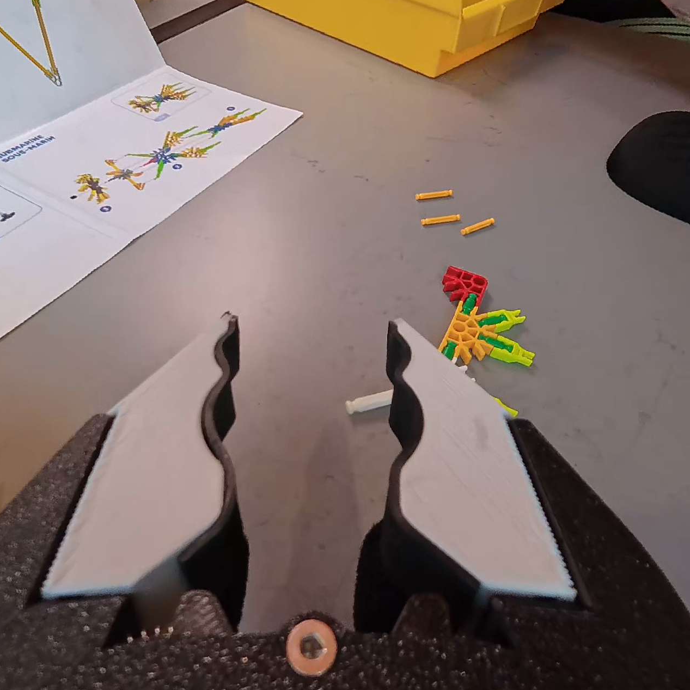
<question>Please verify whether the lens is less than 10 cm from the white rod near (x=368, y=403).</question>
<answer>No.</answer>
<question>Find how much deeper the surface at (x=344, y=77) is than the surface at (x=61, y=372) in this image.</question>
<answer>The front-to-back separation from the surface at (x=61, y=372) back to the surface at (x=344, y=77) is 21.6 cm.</answer>
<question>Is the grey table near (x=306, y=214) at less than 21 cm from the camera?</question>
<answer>No.</answer>
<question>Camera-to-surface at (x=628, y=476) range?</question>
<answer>The distance from the camera to the surface at (x=628, y=476) is 19.1 cm.</answer>
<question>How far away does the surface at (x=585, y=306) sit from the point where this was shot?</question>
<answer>The distance from the camera to the surface at (x=585, y=306) is 25.4 cm.</answer>
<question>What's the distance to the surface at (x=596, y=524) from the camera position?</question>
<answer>The range from the camera to the surface at (x=596, y=524) is 7.3 cm.</answer>
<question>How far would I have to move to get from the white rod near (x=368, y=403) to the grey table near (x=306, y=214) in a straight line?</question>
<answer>The 3D distance between the white rod near (x=368, y=403) and the grey table near (x=306, y=214) comes to 14.6 cm.</answer>
